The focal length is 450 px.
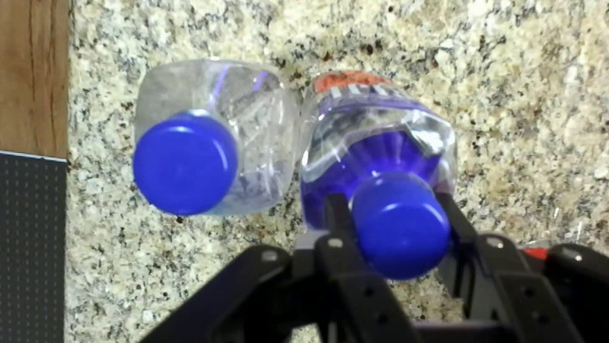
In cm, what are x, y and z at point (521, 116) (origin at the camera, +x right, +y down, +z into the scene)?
(15.0, -3.8, 31.1)

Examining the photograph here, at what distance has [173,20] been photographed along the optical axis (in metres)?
0.29

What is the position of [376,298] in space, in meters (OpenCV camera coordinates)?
(0.015, 0.027, 0.094)

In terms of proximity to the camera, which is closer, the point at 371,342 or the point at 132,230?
the point at 371,342

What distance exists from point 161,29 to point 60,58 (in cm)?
101.5

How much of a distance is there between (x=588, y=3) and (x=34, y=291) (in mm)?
1439

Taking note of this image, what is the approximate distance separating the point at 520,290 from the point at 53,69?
1.29 m

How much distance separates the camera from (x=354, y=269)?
107 millimetres

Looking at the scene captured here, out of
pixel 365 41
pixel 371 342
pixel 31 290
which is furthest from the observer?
pixel 31 290

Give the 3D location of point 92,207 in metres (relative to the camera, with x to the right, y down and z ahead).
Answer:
(-0.152, 0.026, 0.324)

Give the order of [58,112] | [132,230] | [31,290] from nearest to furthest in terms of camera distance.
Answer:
[132,230]
[58,112]
[31,290]

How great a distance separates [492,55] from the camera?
0.988ft

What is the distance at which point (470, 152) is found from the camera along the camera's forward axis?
31.6cm

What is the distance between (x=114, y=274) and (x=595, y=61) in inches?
14.55

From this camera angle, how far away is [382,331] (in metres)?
0.08

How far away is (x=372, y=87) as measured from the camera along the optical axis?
0.21m

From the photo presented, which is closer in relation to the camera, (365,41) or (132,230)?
(365,41)

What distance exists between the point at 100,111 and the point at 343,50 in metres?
0.17

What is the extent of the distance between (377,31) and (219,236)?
180 mm

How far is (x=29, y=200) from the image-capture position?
4.006 ft

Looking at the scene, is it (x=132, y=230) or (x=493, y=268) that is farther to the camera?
(x=132, y=230)

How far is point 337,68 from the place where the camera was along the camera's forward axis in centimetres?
30.3

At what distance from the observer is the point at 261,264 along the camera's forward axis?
0.11m
